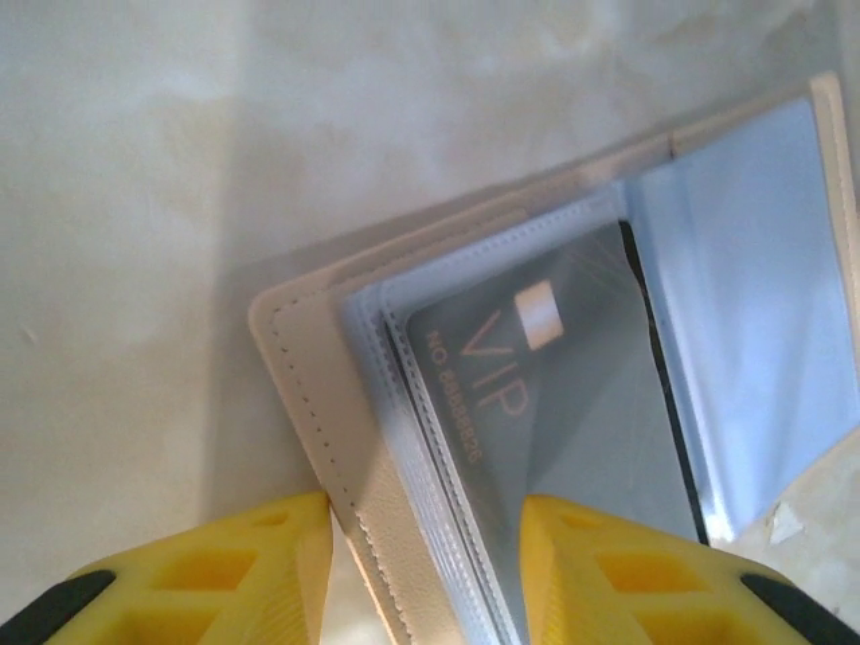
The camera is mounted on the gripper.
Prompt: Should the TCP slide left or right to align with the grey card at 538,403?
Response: The grey card at 538,403 lies to the gripper's right.

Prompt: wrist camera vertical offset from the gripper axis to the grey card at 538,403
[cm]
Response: Relative to where the jaws point in the wrist view, the grey card at 538,403 is 1.2 centimeters up.

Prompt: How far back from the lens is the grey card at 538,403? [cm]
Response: From the viewpoint of this photo, the grey card at 538,403 is 10.5 centimeters away.

